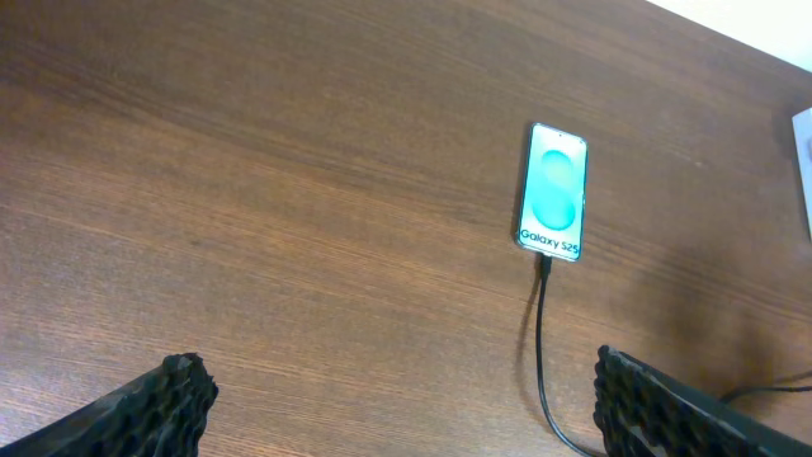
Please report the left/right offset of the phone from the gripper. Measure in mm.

Should be 147 mm to the right.

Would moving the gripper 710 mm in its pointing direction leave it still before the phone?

no

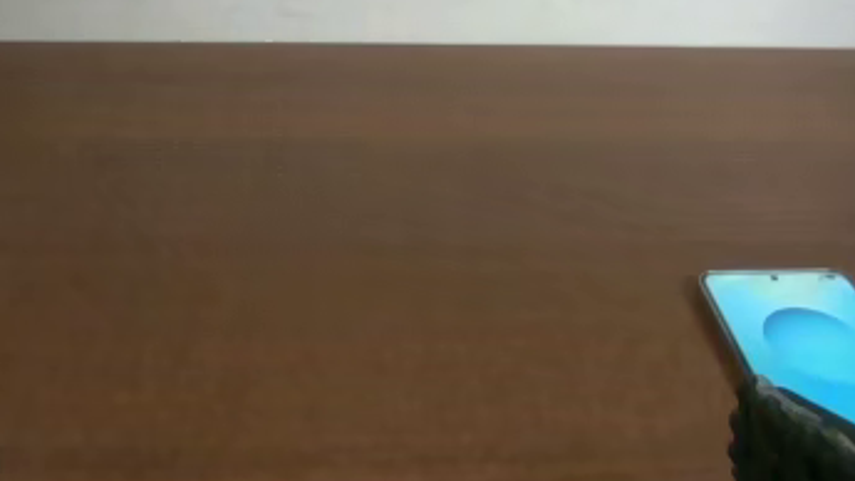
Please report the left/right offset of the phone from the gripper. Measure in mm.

Should be 190 mm to the right.

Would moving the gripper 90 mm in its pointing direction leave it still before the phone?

yes

